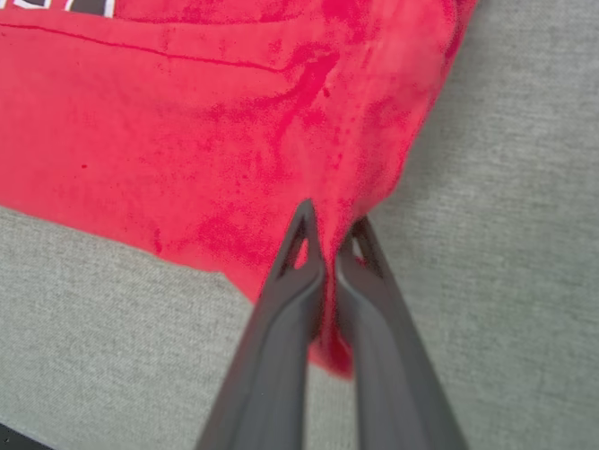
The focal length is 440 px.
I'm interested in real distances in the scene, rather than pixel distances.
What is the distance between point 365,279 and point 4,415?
205 millimetres

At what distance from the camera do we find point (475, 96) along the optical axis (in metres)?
0.124

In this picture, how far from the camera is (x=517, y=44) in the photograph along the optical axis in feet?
0.394

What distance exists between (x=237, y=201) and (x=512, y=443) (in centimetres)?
11.1

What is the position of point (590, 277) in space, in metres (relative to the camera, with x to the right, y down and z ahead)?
(0.081, 0.015, 0.118)

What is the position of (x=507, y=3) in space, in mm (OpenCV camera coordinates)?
(61, -65, 120)

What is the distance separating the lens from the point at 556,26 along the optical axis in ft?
0.383

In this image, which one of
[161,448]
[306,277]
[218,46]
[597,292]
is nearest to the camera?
[306,277]

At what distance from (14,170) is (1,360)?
8.5 centimetres

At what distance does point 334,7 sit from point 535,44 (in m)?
0.060

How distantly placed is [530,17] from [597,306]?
8.4 centimetres

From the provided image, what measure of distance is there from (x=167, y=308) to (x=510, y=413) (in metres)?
0.117

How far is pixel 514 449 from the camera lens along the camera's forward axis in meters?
0.130

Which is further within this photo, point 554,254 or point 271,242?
point 271,242

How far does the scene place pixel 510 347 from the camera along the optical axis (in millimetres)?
127

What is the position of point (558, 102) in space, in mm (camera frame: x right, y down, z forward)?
(73, -35, 118)

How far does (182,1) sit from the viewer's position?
5.90 inches

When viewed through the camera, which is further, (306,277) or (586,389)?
(586,389)

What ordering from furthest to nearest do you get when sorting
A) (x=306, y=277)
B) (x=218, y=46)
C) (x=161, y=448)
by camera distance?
(x=161, y=448) → (x=218, y=46) → (x=306, y=277)

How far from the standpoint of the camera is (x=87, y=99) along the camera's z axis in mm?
161

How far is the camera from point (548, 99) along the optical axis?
118 mm

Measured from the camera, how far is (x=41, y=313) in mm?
186
